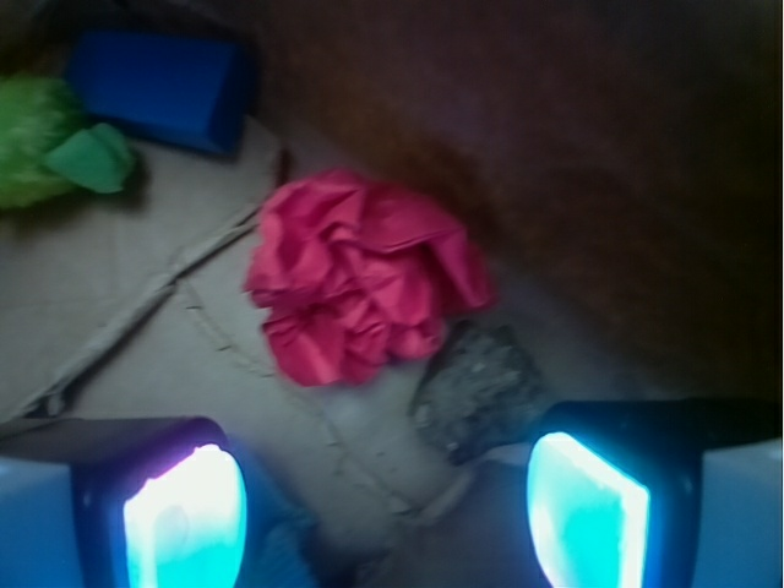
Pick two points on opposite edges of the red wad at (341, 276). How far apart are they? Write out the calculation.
True size ≈ 5.0 cm
Edges: (262, 308), (465, 228)
Size in the image = √((465 − 262)² + (308 − 228)²) = 218 px
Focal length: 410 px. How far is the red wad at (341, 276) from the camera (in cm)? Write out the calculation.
Depth = focal length × true size / size in the image = 410 × 5.0 / 218 = 9.4 cm
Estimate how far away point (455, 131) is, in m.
0.11
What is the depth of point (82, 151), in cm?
11.0
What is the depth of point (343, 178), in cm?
8.7
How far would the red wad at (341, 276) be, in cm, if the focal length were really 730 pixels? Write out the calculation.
Depth = focal length × true size / size in the image = 730 × 5.0 / 218 = 16.7 cm
